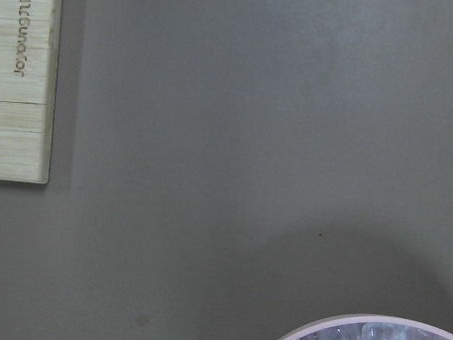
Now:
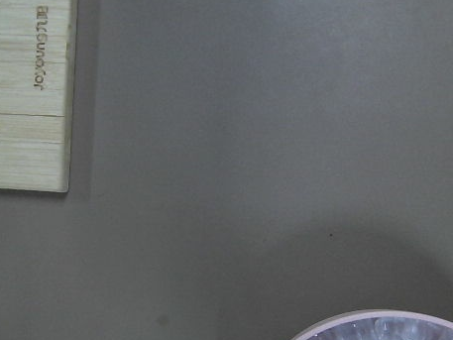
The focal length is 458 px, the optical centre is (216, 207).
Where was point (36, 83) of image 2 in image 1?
[16, 69]
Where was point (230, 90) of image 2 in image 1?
[219, 81]
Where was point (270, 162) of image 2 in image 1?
[258, 157]
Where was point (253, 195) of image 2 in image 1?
[240, 192]
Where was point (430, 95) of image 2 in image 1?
[427, 91]
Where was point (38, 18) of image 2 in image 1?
[21, 1]
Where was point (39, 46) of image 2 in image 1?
[21, 30]
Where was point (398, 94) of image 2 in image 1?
[394, 90]
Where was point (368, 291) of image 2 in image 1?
[357, 295]
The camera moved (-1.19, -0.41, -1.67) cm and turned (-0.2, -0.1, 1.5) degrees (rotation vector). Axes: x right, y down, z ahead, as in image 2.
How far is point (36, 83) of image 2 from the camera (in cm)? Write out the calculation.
In image 1: (16, 69)
Lens distortion: small
Without the rotation = (16, 69) rotated by (0.2, 0.1, -1.5) degrees = (13, 73)
Disparity in x = 13 - 36 = -23 px
Pixels from centre = 13 - 216 = -203 px
Depth = (focal length · move right - pixels from centre · move ahead) / disparity = (458 · (-1.19) - (-203) · (-1.67)) / (-23) = (-545.02 - 339.01) / (-23) = -884.03 / (-23) = 38.4 cm
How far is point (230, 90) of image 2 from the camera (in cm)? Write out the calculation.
In image 1: (219, 81)
Lens distortion: small
Without the rotation = (219, 81) rotated by (0.2, 0.1, -1.5) degrees = (216, 79)
Disparity in x = 216 - 230 = -14 px
Pixels from centre = 216 - 216 = 0 px
Depth = (focal length · move right - pixels from centre · move ahead) / disparity = (458 · (-1.19) - 0 · (-1.67)) / (-14) = (-545.02 - 0) / (-14) = -545.02 / (-14) = 38.9 cm
